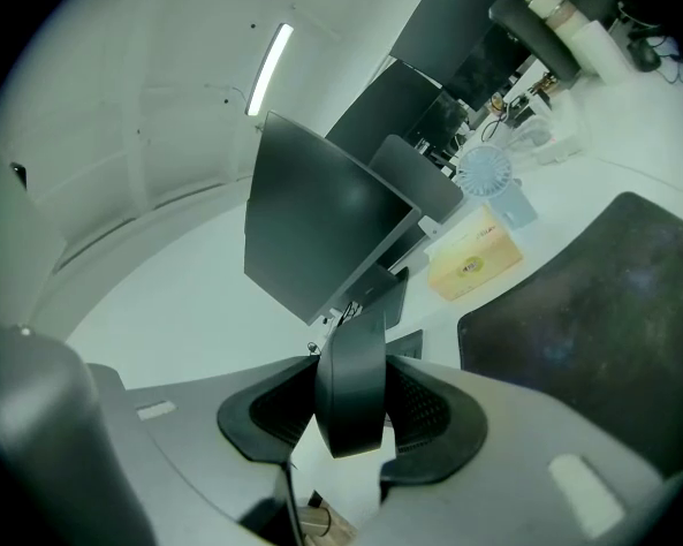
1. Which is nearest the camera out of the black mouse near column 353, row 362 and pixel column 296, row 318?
the black mouse near column 353, row 362
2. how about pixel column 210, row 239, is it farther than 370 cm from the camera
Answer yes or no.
no
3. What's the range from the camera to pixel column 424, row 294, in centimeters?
about 31.1 cm
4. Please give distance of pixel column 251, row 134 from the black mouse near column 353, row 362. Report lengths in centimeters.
about 369.3 cm
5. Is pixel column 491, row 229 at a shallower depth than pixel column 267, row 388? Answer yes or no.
no
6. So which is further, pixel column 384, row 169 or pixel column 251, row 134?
pixel column 251, row 134
